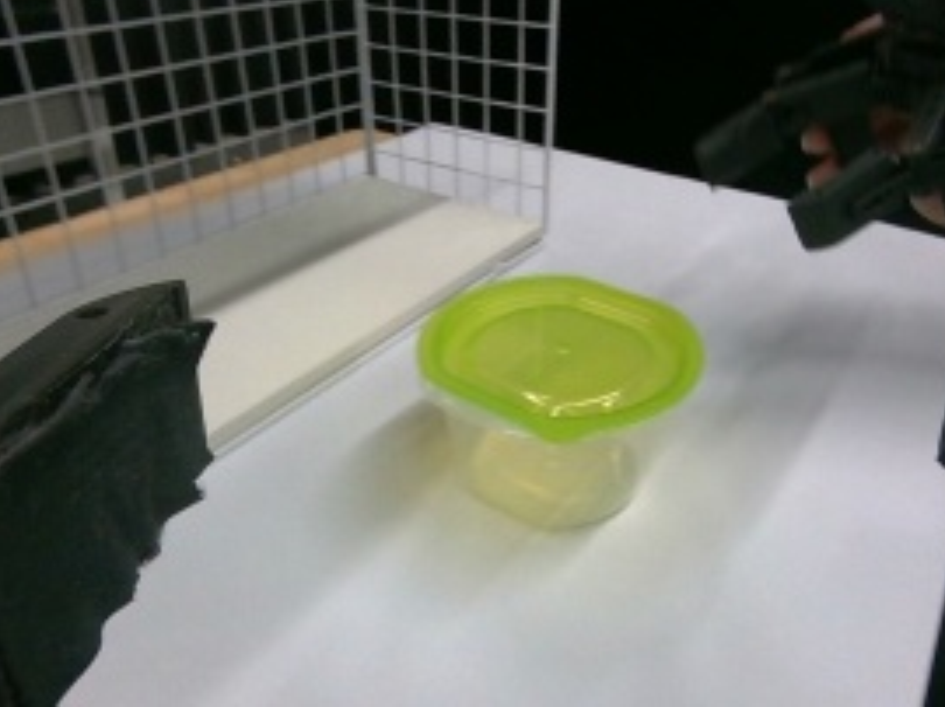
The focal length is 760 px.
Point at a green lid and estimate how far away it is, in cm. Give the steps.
Location: (554, 348)
Edges: (421, 358), (701, 358)
Size in pixels = 701 − 421 = 280 px
Real size ≈ 10.3 cm
Distance from the camera = focal length × real size ÷ size in pixels = 760 × 10.3 ÷ 280 = 28.0 cm
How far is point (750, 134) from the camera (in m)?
0.36
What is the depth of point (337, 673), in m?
0.23
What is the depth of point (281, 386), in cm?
33.9
